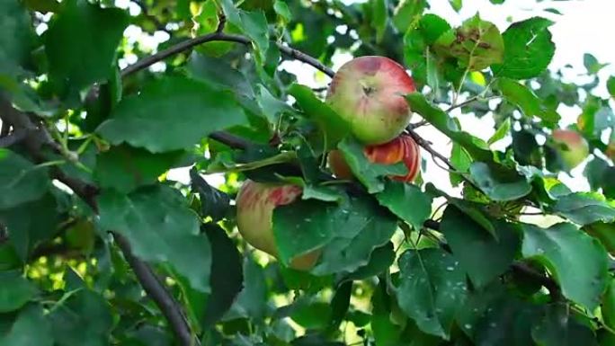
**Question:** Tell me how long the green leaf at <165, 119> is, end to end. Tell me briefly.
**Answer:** Somewhere around 0.092 m.

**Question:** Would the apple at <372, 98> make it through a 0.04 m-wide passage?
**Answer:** no

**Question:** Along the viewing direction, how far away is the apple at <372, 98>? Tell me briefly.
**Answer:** That's 1.128 m.

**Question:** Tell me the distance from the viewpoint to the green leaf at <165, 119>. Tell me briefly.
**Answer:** I'd say 0.950 m.

